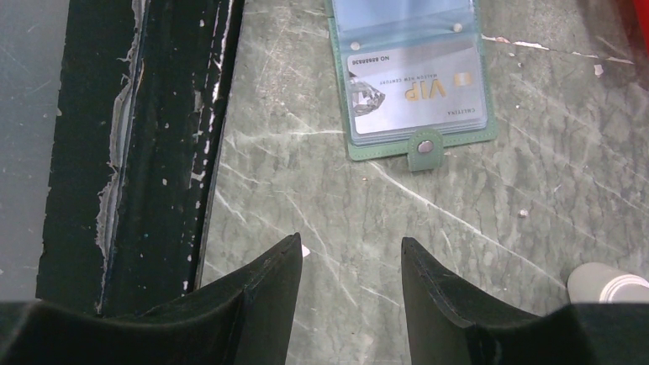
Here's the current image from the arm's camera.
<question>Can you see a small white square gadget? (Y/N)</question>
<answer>N.</answer>
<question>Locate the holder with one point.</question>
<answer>412,76</answer>
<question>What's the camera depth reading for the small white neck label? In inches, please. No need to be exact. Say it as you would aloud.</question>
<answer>Small white neck label not found.</answer>
